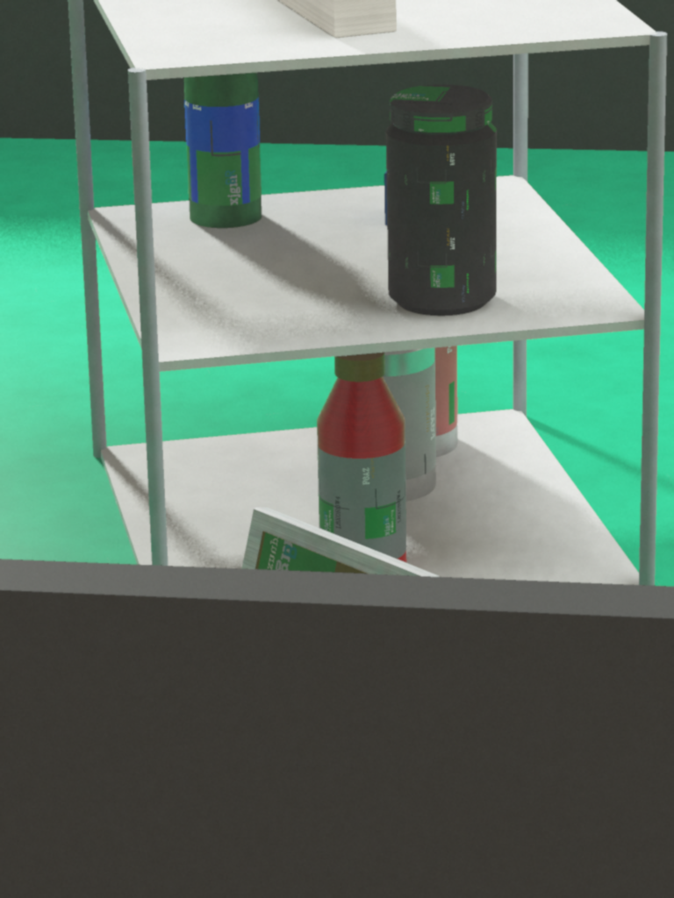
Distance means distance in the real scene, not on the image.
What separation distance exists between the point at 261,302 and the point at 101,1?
0.201 metres

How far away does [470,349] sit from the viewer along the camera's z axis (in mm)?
2164

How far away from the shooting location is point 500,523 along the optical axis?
1848 mm

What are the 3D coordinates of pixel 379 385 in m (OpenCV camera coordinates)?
(0.025, -0.037, 1.731)

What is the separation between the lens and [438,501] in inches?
74.15

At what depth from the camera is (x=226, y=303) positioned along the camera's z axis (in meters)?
1.736

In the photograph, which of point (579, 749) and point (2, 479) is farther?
point (2, 479)

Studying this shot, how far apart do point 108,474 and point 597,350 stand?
41.4 centimetres

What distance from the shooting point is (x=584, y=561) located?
5.875ft

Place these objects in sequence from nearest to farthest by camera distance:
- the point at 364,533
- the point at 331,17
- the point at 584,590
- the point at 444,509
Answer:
1. the point at 584,590
2. the point at 331,17
3. the point at 364,533
4. the point at 444,509

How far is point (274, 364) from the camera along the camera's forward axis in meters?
2.143

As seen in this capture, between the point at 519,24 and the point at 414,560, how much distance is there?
13.45 inches

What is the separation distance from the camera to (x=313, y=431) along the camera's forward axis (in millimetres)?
2000

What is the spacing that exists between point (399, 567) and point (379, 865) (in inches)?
19.01

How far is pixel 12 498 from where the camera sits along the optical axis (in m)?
1.917

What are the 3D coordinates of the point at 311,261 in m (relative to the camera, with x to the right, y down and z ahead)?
(-0.015, -0.115, 1.807)
